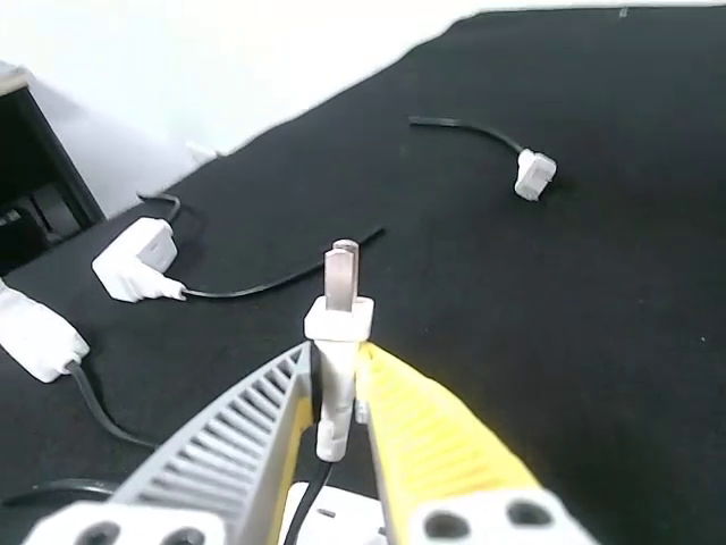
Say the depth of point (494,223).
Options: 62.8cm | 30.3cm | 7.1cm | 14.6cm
30.3cm
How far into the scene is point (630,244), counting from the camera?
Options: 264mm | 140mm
264mm
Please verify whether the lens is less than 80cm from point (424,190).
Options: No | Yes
Yes
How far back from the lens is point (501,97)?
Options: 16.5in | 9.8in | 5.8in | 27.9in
16.5in
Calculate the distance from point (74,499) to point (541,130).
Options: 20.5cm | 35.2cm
35.2cm
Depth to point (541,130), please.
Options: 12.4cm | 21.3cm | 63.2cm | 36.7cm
36.7cm
